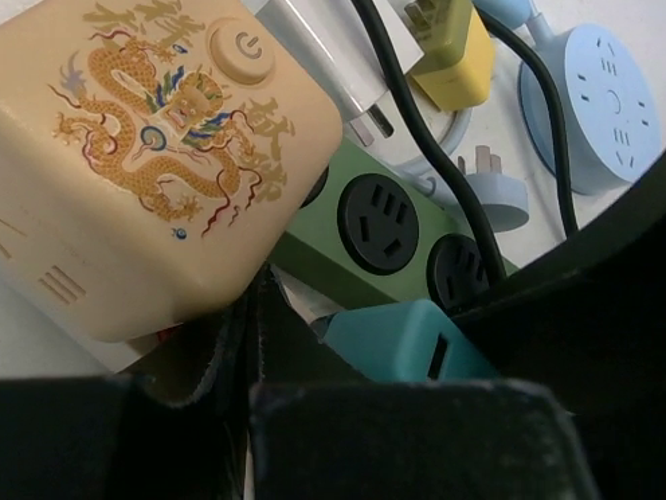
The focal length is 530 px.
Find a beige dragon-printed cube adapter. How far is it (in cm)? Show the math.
Position in the image: (124, 144)
Edge pixels: (3, 25), (247, 283)
Span in the image = sqrt((247 - 3)^2 + (283 - 25)^2) = 355 px
True span: about 5.7 cm
Distance = focal length * true span / span in the image = 530 * 5.7 / 355 = 8.5 cm
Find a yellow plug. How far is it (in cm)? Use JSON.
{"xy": [453, 73], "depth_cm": 24.5}
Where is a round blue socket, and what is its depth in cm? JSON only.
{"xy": [611, 110], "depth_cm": 31.2}
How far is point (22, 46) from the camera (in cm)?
8.2
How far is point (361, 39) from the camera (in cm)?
21.4
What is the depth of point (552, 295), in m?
0.108
